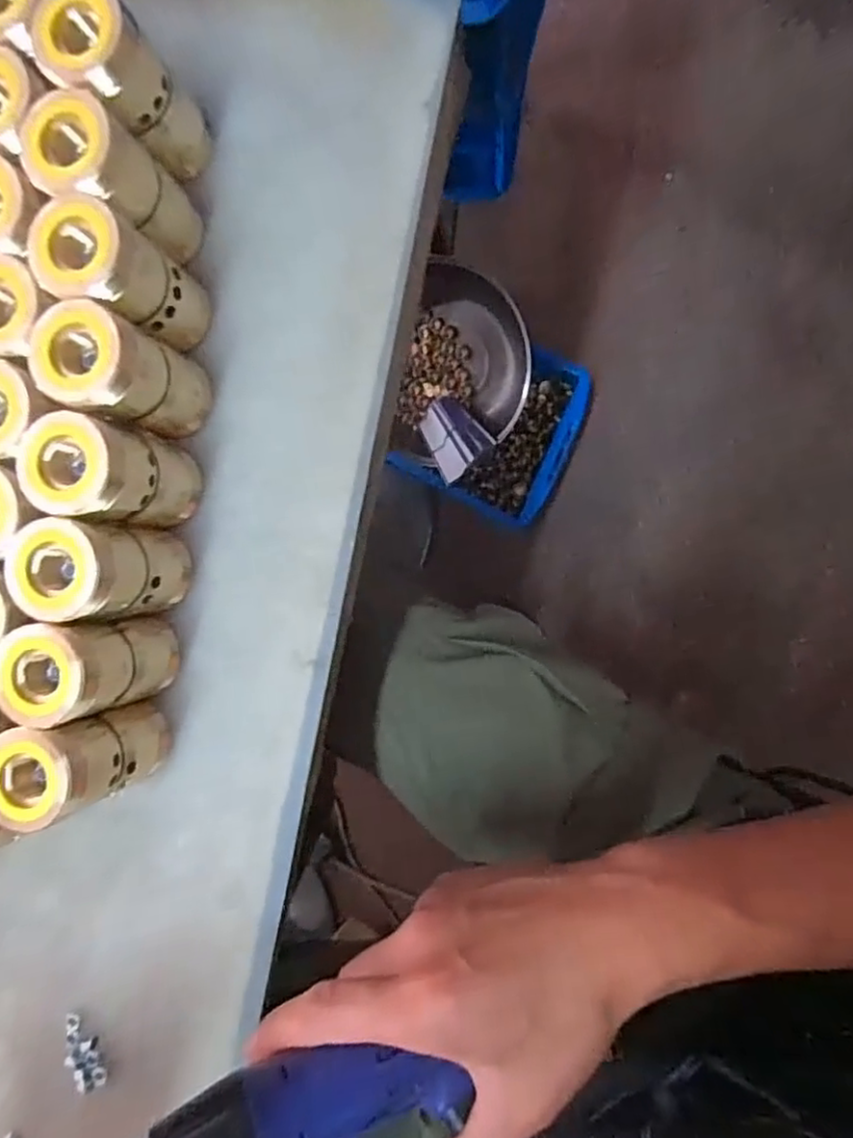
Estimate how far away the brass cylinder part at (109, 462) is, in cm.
28.5
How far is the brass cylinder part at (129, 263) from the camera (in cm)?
28.6
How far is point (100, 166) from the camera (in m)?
0.267
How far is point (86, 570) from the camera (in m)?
0.267
